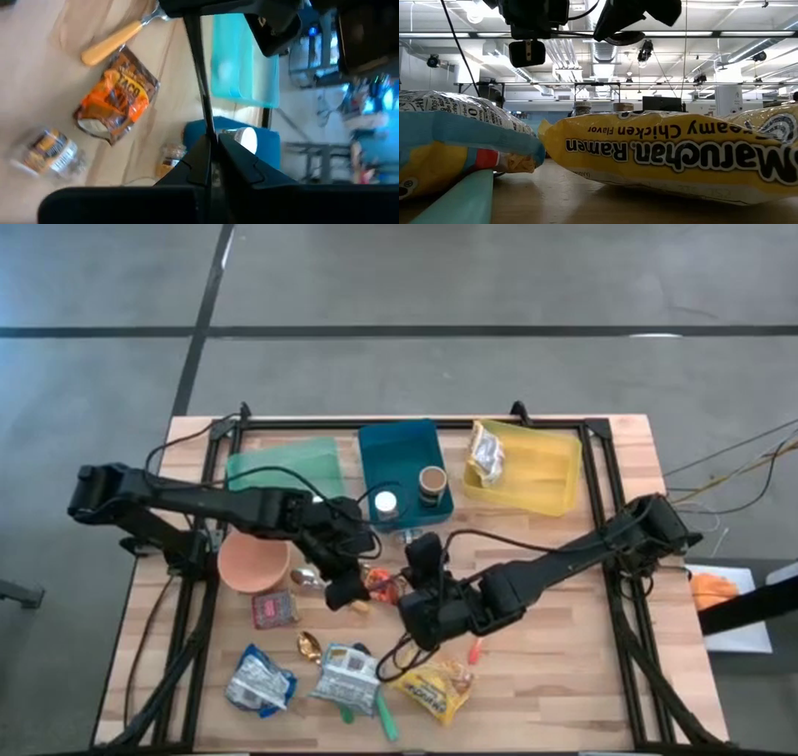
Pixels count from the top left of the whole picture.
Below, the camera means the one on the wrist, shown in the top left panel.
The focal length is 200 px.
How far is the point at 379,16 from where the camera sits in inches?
3.96

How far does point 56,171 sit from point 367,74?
23.8 centimetres

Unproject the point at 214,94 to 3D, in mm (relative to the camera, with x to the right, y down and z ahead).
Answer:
(31, -30, 393)

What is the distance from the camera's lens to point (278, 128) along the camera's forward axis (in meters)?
2.772

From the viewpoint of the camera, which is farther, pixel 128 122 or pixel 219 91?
pixel 219 91

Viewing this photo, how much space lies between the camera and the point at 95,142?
0.236 meters

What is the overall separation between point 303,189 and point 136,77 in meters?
0.267

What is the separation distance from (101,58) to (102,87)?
3.7cm

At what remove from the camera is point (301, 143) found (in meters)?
3.189

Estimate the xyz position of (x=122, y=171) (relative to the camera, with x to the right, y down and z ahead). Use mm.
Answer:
(-97, 78, 258)

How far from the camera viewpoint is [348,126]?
10.720 feet

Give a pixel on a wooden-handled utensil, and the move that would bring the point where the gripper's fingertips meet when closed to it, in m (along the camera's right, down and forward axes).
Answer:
(115, 40), offset (-0.114, -0.106, 0.143)

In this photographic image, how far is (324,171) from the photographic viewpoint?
2.578 metres

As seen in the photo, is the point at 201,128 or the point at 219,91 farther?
the point at 219,91

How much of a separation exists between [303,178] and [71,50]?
3468 mm

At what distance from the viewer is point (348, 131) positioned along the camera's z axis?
3.262 meters

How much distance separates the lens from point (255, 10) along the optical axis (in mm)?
122
